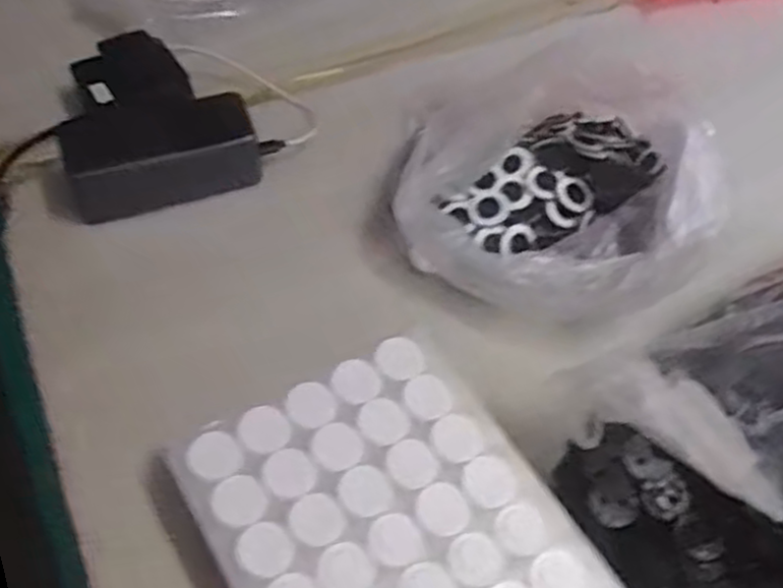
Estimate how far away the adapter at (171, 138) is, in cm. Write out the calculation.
Endpoints: (59, 148), (245, 103)
Physical span: about 14.0 cm
Span in the image = sqrt((245 - 59)^2 + (148 - 103)^2) = 191 px
Focal length: about 800 px
Distance from the camera = focal length * physical span / span in the image = 800 * 14.0 / 191 = 58.6 cm
